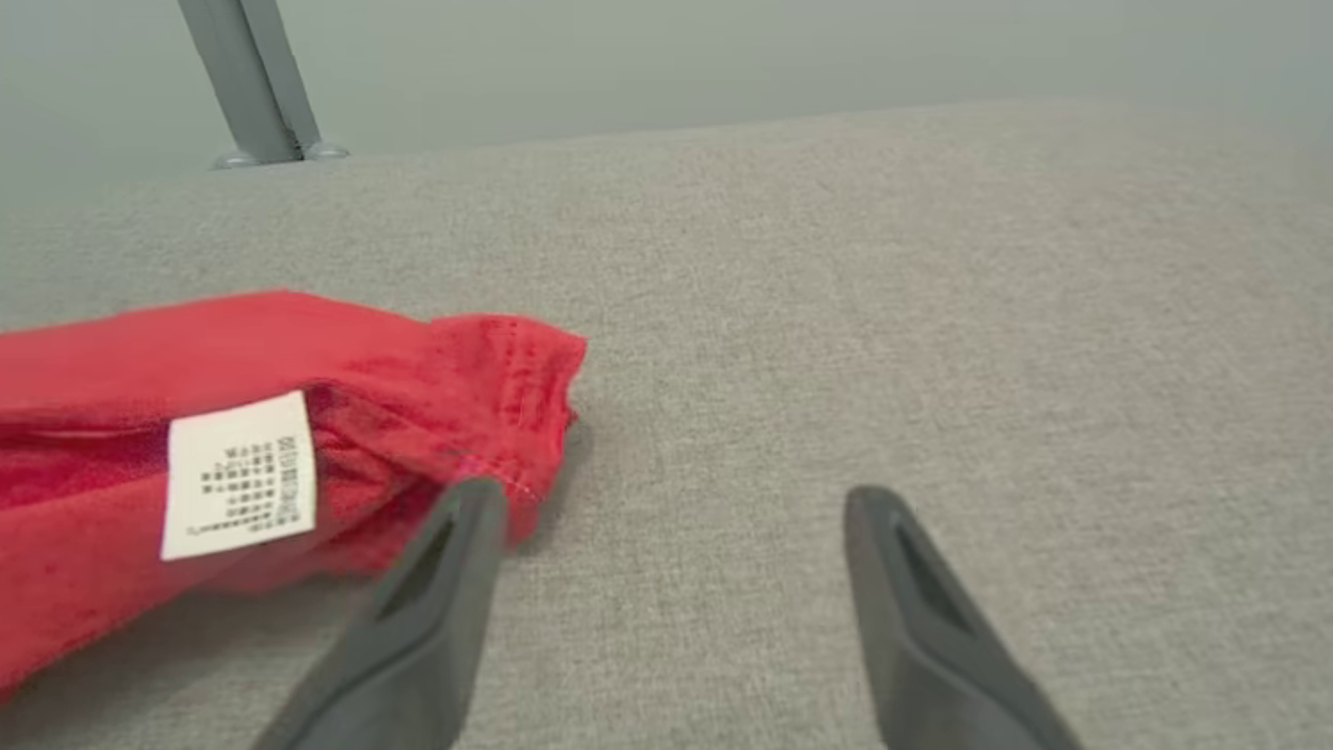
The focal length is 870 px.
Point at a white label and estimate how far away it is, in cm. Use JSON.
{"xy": [241, 472], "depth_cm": 15.4}
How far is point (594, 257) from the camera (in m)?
0.289
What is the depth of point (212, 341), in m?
0.175
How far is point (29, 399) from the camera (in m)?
0.158
